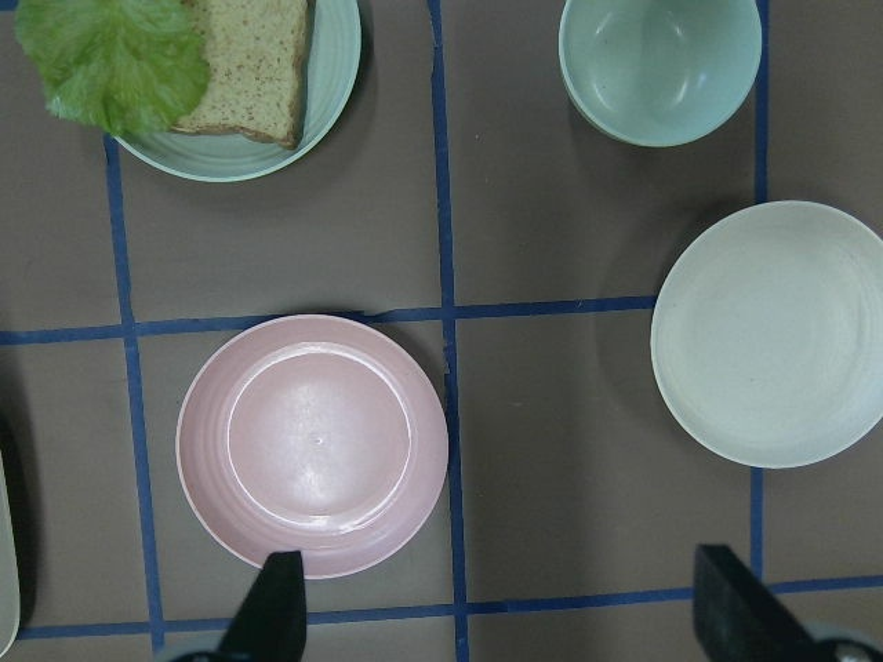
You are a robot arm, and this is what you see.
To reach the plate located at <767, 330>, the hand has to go right.
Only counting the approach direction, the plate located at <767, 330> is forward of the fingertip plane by 13.4in.
